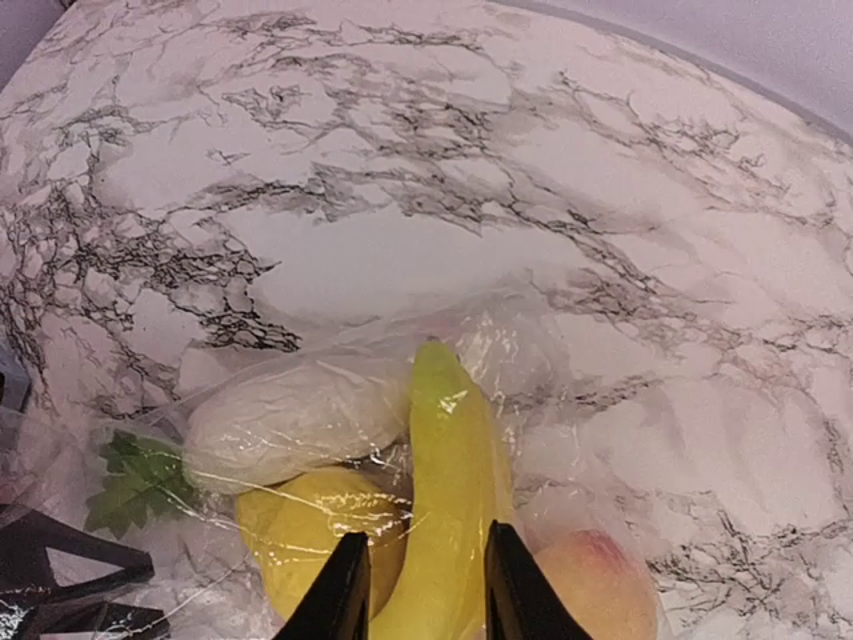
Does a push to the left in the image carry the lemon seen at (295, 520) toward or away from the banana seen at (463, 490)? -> away from
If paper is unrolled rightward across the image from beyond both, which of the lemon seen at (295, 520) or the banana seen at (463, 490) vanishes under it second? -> the banana
